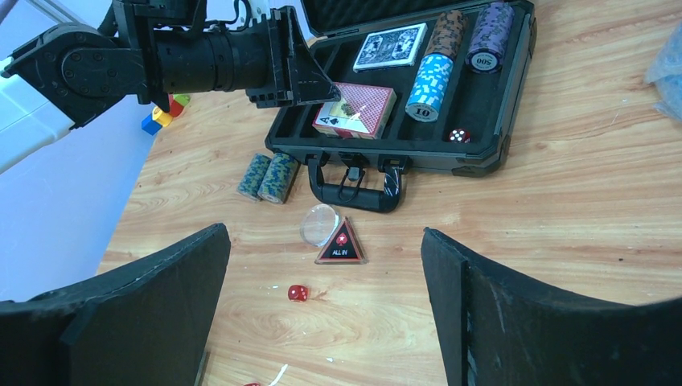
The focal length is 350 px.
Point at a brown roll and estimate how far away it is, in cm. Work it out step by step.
Position in the image: (450, 23)
Endpoints: (434, 30), (462, 40)
Span in the image = √((462 − 434)² + (40 − 30)²) = 30 px
Physical span ≈ 3.5 cm
Distance from the camera = focal length × physical span / span in the image = 350 × 3.5 / 30 = 40.8 cm
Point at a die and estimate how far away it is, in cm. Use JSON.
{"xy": [297, 289], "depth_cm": 41.3}
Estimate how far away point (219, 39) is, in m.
0.319
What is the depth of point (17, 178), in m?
0.669
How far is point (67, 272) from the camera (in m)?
0.715
